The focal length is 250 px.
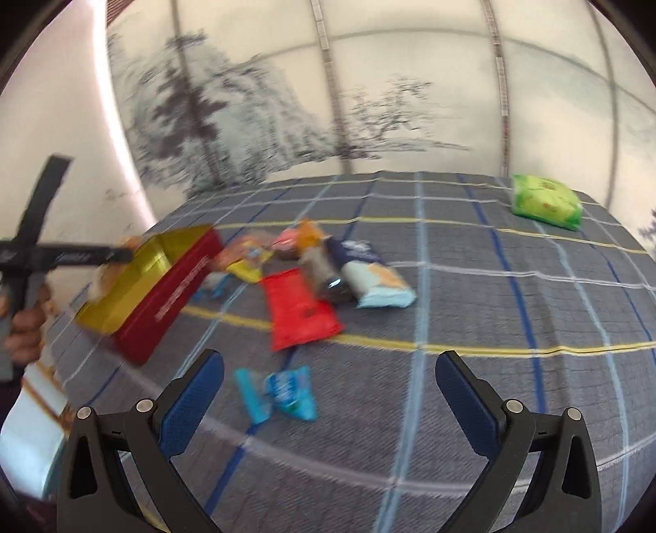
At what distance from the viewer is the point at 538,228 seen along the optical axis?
0.29m

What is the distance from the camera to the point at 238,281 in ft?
1.01

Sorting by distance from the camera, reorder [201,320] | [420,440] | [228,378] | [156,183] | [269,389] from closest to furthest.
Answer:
1. [420,440]
2. [269,389]
3. [228,378]
4. [201,320]
5. [156,183]

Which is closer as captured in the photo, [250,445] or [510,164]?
[250,445]

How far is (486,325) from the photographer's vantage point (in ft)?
0.61

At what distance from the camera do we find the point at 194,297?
297 mm

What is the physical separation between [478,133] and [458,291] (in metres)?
0.60

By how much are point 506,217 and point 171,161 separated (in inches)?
44.69

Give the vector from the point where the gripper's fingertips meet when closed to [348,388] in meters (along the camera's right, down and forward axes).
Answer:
(0.013, 0.045, 0.043)

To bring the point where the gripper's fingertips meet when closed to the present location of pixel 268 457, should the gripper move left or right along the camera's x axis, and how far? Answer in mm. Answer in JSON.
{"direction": "left", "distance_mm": 42}

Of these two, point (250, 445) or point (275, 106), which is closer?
point (250, 445)

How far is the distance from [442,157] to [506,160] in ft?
0.66

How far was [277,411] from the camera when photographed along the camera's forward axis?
16.4cm

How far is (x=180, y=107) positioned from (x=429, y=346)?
3.460 feet

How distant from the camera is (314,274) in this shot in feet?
0.77

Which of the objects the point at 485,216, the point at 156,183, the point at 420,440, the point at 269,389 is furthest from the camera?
the point at 156,183

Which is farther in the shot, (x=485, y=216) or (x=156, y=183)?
(x=156, y=183)

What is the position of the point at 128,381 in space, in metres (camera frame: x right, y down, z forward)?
(-0.219, 0.114, 0.193)

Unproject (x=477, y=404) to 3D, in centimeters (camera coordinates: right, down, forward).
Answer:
(4.9, 4.2, 6.5)

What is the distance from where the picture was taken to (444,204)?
0.39 metres

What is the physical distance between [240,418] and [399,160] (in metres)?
0.74

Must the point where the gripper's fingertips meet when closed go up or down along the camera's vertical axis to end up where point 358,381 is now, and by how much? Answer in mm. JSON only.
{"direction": "down", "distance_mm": 40}

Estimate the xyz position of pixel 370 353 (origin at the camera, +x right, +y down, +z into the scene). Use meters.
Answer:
(0.032, 0.060, 0.193)

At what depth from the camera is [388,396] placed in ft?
0.53

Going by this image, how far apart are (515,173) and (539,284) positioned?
565 millimetres

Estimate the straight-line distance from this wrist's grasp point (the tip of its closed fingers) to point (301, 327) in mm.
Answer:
87

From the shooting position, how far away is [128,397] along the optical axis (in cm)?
17.6
